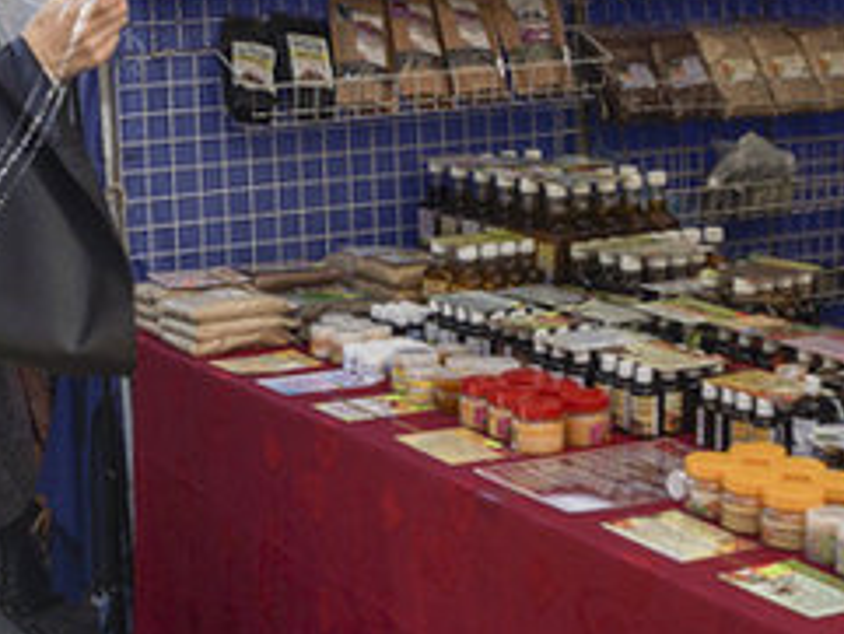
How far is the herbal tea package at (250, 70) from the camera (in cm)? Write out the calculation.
Edge pixels: (246, 17), (256, 125)
Real span ≈ 29.1 cm
Apparent span = √((256 - 246)² + (125 - 17)²) = 108 px
Focal length ≈ 1820 px
Depth = focal length × real span / apparent span = 1820 × 29.1 / 108 = 490.4 cm
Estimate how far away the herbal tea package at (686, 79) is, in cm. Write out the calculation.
Edge pixels: (672, 31), (698, 118)
Real span ≈ 26.8 cm
Apparent span = √((698 - 672)² + (118 - 31)²) = 91 px
Depth = focal length × real span / apparent span = 1820 × 26.8 / 91 = 536.0 cm
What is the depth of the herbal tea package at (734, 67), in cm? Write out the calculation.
Edge pixels: (719, 28), (752, 116)
Real span ≈ 28.4 cm
Apparent span = √((752 - 719)² + (116 - 28)²) = 94 px
Depth = focal length × real span / apparent span = 1820 × 28.4 / 94 = 549.9 cm
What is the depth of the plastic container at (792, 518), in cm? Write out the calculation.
Edge pixels: (791, 477), (791, 552)
Real span ≈ 11.3 cm
Apparent span = 552 - 477 = 75 px
Depth = focal length × real span / apparent span = 1820 × 11.3 / 75 = 274.2 cm
